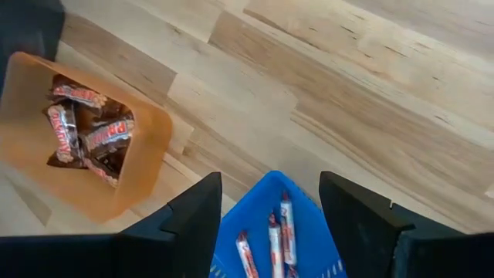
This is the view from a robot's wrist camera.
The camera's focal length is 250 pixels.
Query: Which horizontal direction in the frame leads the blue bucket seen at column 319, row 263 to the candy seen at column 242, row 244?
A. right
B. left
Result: B.
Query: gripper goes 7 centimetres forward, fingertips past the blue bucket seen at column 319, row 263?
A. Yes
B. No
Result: B.
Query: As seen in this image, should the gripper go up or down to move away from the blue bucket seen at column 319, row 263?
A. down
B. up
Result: B.
